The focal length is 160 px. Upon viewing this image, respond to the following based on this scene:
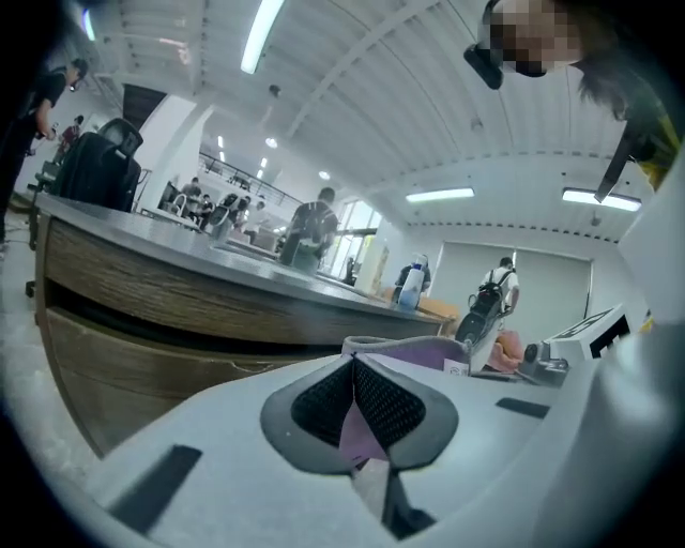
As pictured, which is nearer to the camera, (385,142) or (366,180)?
(385,142)

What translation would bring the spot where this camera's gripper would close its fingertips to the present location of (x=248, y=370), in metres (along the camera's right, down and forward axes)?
(-0.116, 0.052, 0.035)

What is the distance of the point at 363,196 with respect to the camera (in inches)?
131.88

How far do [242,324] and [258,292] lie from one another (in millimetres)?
35

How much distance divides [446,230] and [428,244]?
58.6 cm

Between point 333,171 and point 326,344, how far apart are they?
337.2 cm

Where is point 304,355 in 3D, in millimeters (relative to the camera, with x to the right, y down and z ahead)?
(-55, 104, 189)

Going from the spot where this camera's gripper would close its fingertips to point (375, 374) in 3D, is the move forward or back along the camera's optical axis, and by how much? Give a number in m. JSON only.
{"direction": "back", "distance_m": 0.028}

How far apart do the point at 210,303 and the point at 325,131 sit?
301.9cm

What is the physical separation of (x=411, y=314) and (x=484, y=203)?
3.421 meters

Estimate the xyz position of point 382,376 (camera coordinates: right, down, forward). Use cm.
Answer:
(1.9, 5.4, 7.7)

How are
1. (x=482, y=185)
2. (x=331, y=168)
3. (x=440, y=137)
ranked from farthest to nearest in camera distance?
(x=331, y=168), (x=482, y=185), (x=440, y=137)

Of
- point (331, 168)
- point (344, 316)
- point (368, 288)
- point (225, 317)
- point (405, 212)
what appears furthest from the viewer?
point (405, 212)

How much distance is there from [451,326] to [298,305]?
3.596 m

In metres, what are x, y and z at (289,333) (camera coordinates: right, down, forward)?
(-0.063, 0.064, 0.165)

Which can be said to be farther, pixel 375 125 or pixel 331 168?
pixel 331 168

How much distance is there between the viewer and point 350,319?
217mm

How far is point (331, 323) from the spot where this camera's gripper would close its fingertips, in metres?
0.093

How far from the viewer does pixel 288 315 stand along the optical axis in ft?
0.527

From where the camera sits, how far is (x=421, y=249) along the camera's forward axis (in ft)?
13.462

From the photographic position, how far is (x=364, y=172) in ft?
9.463

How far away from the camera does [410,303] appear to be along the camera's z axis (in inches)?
18.02

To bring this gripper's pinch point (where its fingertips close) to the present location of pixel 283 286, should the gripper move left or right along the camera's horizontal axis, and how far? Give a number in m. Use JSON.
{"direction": "left", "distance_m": 0.069}

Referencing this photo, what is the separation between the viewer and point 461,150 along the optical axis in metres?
1.575

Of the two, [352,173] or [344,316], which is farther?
[352,173]

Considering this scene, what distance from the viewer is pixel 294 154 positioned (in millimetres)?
2401

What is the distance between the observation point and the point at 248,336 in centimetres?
13.8
